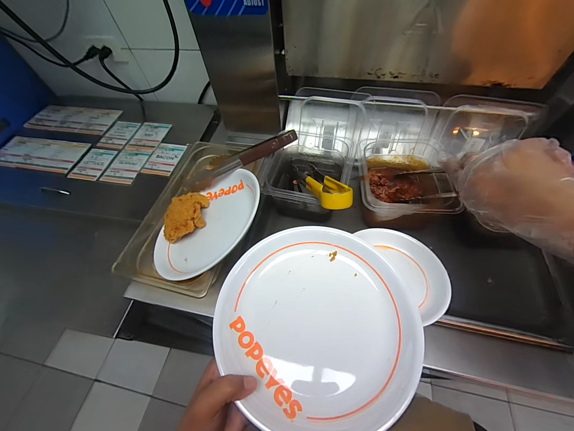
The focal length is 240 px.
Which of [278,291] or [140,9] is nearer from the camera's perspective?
[278,291]

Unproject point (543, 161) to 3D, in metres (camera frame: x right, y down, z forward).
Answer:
(0.264, -0.055, 0.252)

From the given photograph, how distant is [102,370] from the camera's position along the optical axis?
1.14 metres

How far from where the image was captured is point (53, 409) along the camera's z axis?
1.06 m

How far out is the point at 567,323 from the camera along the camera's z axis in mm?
363

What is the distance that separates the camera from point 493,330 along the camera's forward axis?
360 mm

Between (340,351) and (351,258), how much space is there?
11.2cm

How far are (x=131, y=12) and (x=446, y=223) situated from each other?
0.96 metres

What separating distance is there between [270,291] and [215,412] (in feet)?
0.43

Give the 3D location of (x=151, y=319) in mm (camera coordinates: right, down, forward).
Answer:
(-319, 244, 575)

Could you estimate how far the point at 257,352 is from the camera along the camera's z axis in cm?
27.6

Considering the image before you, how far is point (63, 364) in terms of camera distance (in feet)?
3.71

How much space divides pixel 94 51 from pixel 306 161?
77.1 centimetres

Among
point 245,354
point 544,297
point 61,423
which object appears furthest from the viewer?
point 61,423

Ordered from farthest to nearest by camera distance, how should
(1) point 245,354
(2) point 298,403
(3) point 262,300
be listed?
(3) point 262,300, (1) point 245,354, (2) point 298,403

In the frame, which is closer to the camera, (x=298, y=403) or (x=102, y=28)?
(x=298, y=403)

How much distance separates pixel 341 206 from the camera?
1.144 feet

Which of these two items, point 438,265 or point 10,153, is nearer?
point 438,265

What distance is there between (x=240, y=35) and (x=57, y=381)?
1574 mm

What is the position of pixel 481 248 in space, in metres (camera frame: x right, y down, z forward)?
(0.348, 0.058, 0.437)

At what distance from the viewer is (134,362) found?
1.13 metres

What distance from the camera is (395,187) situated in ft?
1.58

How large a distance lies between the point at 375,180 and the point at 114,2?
2.731 ft
